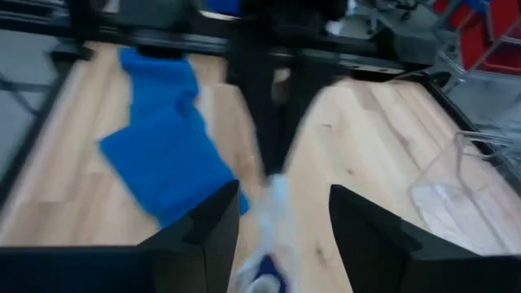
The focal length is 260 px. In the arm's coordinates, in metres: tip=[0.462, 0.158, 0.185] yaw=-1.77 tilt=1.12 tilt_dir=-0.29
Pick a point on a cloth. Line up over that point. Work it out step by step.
Cloth: pixel (161, 154)
Spot straight below the gripper: below the picture
Gap right in the picture ≈ -0.104 m
Gap up in the picture ≈ 0.150 m
Picture right, in the arm's axes = (cos(yaw), sin(yaw)) = (cos(-1.77), sin(-1.77)) = (-0.198, -0.980)
Picture up, in the arm's axes = (-sin(yaw), cos(yaw)) = (0.980, -0.198)
Move = gap right × picture right + gap up × picture up = -0.104 × (-0.198, -0.980) + 0.150 × (0.980, -0.198) = (0.168, 0.072) m
New position = tip + move = (0.462, 0.158) + (0.168, 0.072) = (0.630, 0.230) m
Distance to move = √(0.168² + 0.072²) = 0.183 m
Already lined up (within 0.02 m)? 0.183 ≥ 0.02, so no
